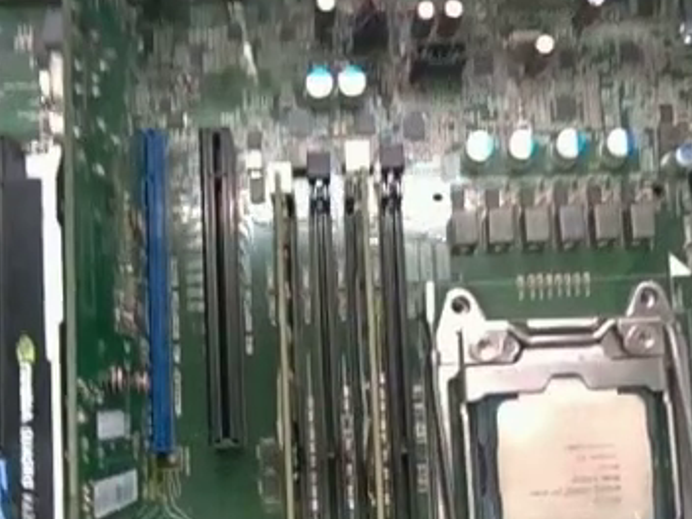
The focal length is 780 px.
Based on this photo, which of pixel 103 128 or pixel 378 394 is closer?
pixel 103 128

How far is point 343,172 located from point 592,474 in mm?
110

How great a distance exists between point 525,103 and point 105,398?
0.488 feet

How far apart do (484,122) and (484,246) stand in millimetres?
38

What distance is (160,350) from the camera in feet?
0.705

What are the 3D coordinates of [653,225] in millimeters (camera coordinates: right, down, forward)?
(89, -10, 226)

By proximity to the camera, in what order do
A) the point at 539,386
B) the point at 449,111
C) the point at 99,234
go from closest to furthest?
the point at 99,234
the point at 539,386
the point at 449,111

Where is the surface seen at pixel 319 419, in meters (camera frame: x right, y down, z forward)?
(-0.007, 0.045, 0.217)

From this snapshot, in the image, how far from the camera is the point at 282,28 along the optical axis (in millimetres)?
242

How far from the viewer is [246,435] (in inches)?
8.53

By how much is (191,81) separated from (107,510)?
0.129 meters

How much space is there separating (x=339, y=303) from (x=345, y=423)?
0.112 feet

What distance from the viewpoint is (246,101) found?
0.776ft

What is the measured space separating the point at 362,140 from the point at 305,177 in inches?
0.84

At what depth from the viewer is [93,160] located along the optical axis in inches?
6.80

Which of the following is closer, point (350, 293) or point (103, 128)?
point (103, 128)

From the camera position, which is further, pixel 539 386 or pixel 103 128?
pixel 539 386

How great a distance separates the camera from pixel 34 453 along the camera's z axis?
0.487 ft

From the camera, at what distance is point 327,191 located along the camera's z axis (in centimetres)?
22.6

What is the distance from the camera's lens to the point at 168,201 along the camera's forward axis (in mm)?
230

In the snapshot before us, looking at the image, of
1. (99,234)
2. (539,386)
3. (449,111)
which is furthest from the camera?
(449,111)

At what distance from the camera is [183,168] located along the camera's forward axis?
0.232 metres

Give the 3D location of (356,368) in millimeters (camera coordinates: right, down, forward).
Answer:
(3, 31, 220)
